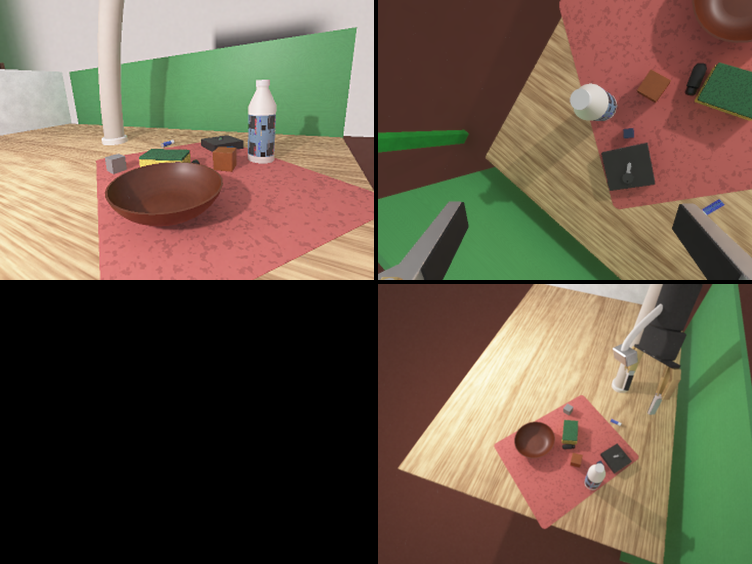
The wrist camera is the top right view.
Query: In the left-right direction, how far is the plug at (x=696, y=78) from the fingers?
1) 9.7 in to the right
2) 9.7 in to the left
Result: 1
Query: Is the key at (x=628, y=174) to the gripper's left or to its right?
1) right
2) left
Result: 1
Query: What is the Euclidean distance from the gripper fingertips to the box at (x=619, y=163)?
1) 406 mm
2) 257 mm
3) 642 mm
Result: 1
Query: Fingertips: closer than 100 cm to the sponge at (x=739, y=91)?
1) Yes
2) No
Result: 1
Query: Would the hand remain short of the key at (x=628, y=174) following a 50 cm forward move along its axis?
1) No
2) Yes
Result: 1
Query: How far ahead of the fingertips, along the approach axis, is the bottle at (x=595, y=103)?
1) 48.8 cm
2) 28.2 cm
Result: 2
